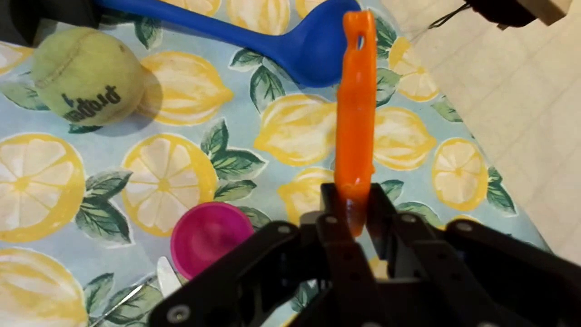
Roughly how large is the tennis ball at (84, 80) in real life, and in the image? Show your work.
Real size: about 6.1 cm
Opposite edges: (65, 118), (109, 35)
Size in the image = sqrt((109 - 65)^2 + (118 - 35)^2) = 94 px
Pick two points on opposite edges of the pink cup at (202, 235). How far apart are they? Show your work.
Real size: about 5.6 cm
Opposite edges: (172, 258), (239, 209)
Size in the image = sqrt((239 - 172)^2 + (258 - 209)^2) = 83 px
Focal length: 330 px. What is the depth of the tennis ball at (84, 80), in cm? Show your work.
Distance = focal length * real size / size in the image = 330 * 6.1 / 94 = 21.4 cm
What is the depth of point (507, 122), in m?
1.437
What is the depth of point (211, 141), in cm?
28.4
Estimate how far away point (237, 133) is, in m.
0.292
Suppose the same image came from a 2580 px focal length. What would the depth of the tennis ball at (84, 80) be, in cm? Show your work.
Distance = focal length * real size / size in the image = 2580 * 6.1 / 94 = 167.4 cm
